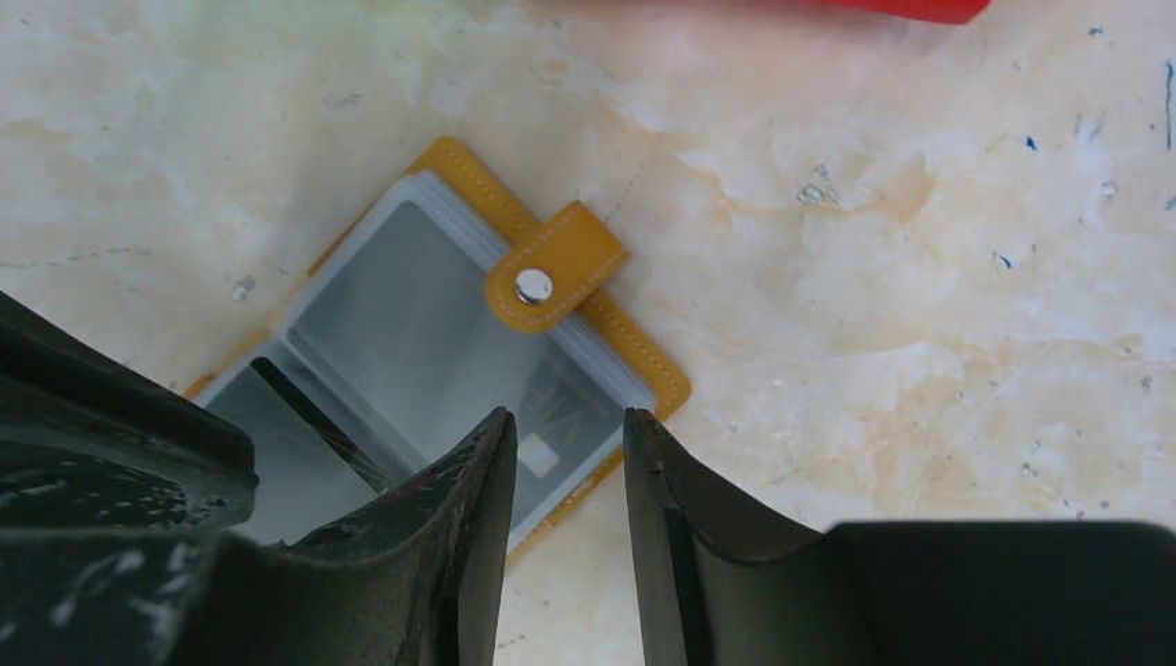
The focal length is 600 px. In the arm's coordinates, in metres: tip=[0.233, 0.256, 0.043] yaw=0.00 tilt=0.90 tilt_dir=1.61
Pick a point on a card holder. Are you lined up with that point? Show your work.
Card holder: at (409, 343)
Spot straight below the gripper: (578, 409)
Offset right in the picture ≈ -0.050 m
Offset up in the picture ≈ 0.019 m
Picture right, in the arm's axes = (cos(yaw), sin(yaw)) = (cos(0.00), sin(0.00)) = (1.000, 0.000)
Picture up, in the arm's axes = (-sin(yaw), cos(yaw)) = (0.000, 1.000)
Move = offset right × picture right + offset up × picture up = -0.050 × (1.000, 0.000) + 0.019 × (0.000, 1.000) = (-0.050, 0.019) m
New position = tip + move = (0.233, 0.256) + (-0.050, 0.019) = (0.183, 0.275) m
Distance to move = √((-0.050)² + 0.019²) = 0.053 m
Lined up (within 0.02 m)? 0.053 ≥ 0.02, so no
